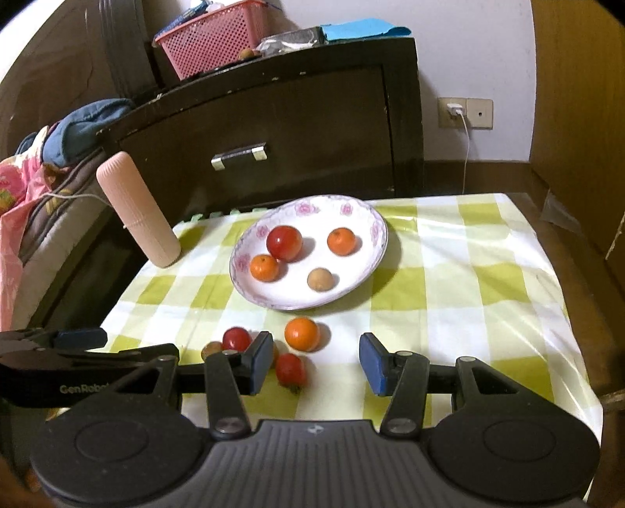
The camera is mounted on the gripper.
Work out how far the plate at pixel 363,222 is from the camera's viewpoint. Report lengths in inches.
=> Estimated at 13.6 in.
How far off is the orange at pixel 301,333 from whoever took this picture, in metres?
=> 0.254 m.
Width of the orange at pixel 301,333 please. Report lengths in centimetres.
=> 3.4 cm
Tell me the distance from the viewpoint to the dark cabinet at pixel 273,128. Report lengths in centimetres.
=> About 38.7 cm from the camera.
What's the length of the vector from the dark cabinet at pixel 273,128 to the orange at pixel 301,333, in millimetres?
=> 299 mm or so.
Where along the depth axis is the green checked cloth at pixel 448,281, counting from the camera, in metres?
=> Roughly 0.278 m.
